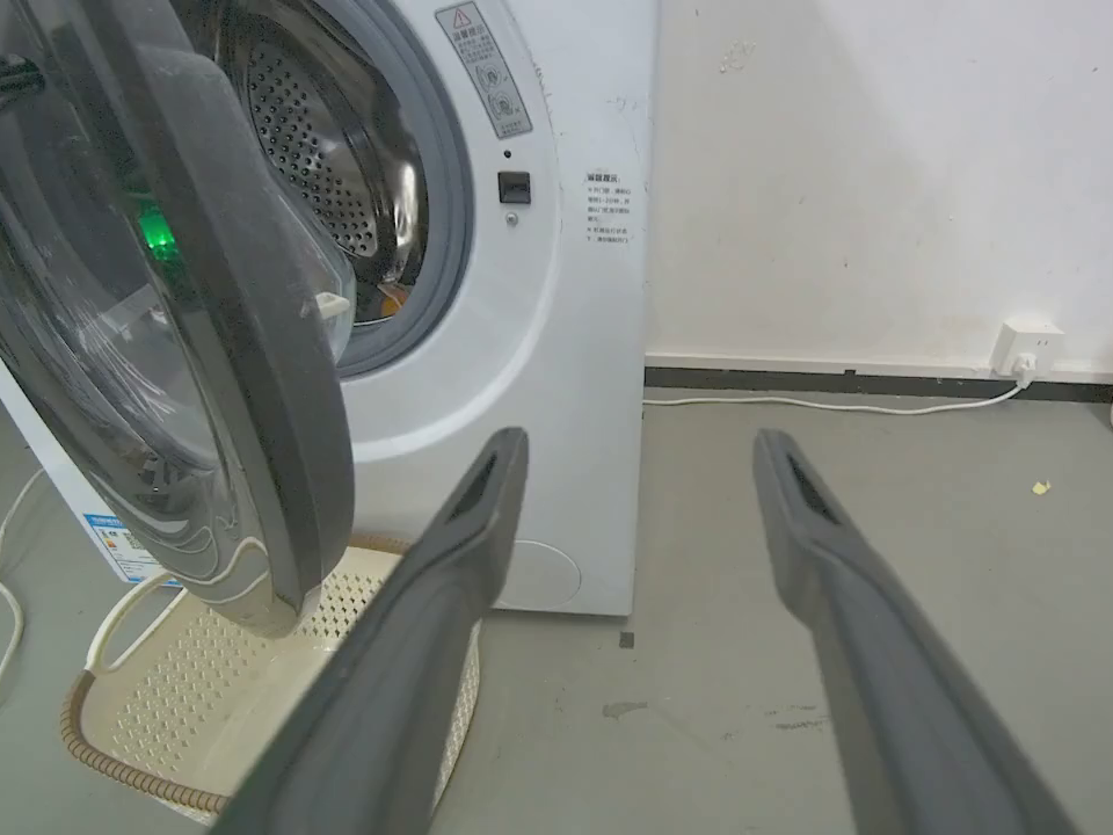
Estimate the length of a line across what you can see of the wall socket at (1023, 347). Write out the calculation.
Actual span ≈ 10.5 cm
Endpoints: (997, 339), (1054, 358)
Apparent span = √((1054 − 997)² + (358 − 339)²) = 60 px
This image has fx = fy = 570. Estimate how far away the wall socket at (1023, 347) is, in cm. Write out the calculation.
Distance from the camera = focal length × actual span ÷ apparent span = 570 × 10.5 ÷ 60 = 99.8 cm
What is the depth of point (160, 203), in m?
0.15
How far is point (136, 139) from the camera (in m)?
0.14
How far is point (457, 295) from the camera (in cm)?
45.1
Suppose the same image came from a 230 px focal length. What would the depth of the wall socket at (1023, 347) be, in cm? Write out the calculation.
Distance from the camera = focal length × actual span ÷ apparent span = 230 × 10.5 ÷ 60 = 40.2 cm
